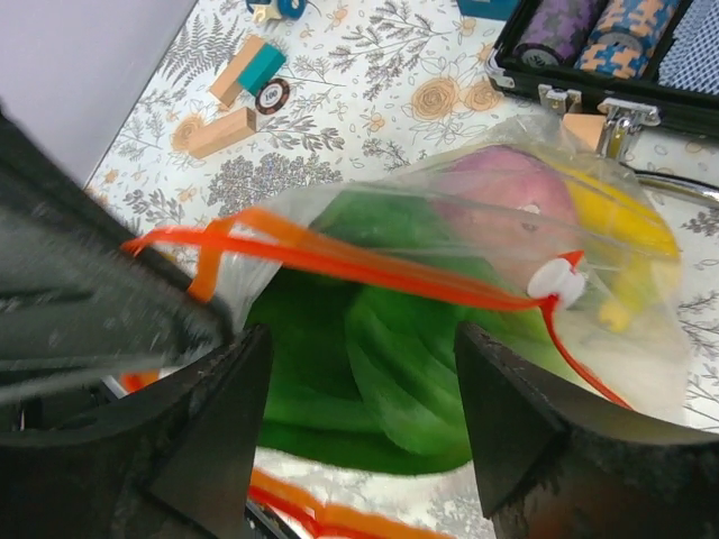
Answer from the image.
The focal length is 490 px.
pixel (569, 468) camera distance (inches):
3
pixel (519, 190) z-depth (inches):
8
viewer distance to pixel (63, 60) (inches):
23
